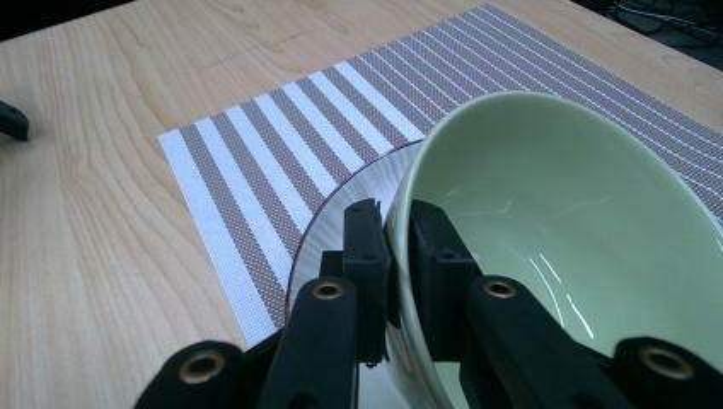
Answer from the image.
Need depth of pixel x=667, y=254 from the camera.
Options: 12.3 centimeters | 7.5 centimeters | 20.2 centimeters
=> 12.3 centimeters
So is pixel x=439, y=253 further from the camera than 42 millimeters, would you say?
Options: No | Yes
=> Yes
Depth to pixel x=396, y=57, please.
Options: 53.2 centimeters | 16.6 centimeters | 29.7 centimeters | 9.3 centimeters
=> 29.7 centimeters
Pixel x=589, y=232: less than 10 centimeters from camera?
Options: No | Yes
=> No
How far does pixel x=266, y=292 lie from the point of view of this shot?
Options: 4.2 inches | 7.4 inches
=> 7.4 inches
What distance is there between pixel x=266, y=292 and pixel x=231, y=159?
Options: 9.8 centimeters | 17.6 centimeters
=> 9.8 centimeters
